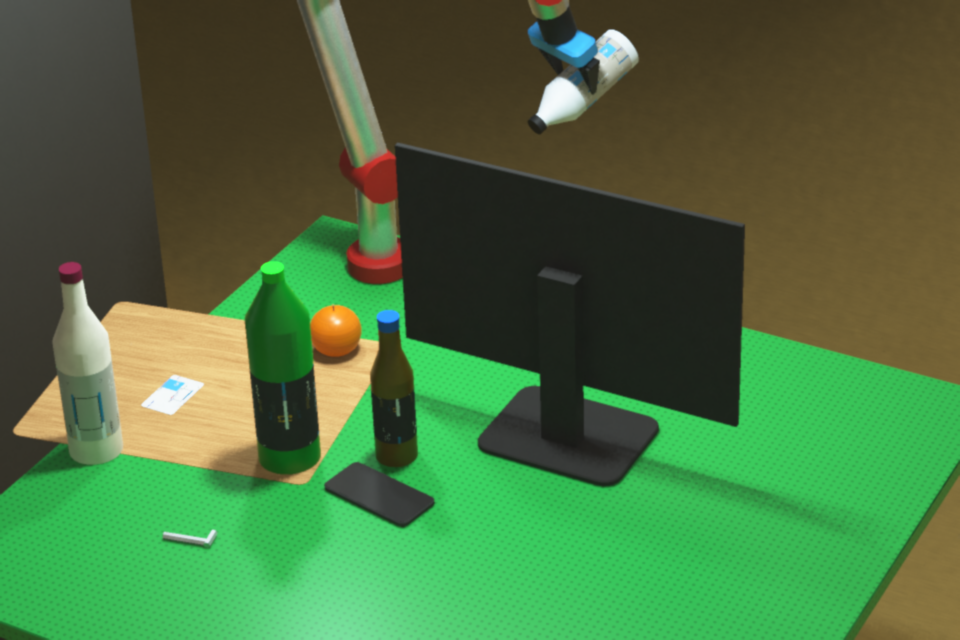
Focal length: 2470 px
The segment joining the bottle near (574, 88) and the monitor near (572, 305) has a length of 0.65 m.
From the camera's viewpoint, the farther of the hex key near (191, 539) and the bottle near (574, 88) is the bottle.
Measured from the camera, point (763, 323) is 4.87 m away.
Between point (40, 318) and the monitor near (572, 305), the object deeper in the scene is point (40, 318).
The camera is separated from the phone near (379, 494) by 3.36 m.
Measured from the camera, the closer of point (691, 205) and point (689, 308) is point (689, 308).
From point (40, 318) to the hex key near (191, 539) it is 0.82 m.
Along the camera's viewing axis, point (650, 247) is 3.23 m out.
